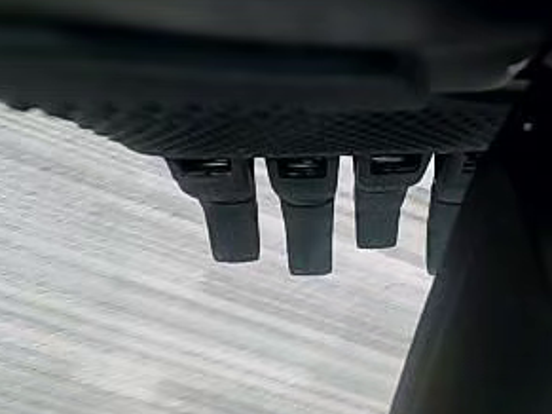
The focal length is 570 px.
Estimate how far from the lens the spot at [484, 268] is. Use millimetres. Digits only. 66
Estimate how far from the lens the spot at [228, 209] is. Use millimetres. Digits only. 150
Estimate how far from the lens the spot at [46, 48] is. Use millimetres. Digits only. 65
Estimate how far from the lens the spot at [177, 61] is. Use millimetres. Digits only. 65
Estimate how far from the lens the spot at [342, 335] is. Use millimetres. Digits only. 596
